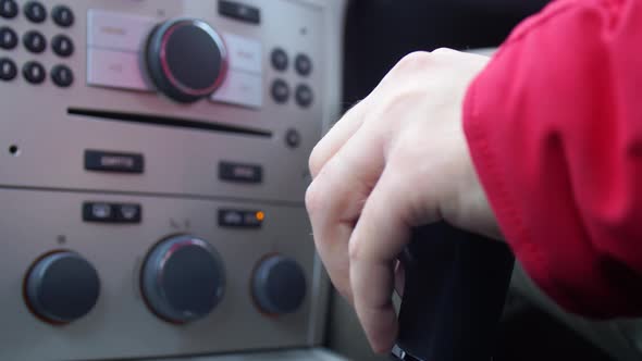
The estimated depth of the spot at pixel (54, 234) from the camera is 22.0 in.
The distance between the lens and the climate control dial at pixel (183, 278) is 23.0 in.
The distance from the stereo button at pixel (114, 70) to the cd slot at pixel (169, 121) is 1.9 in.
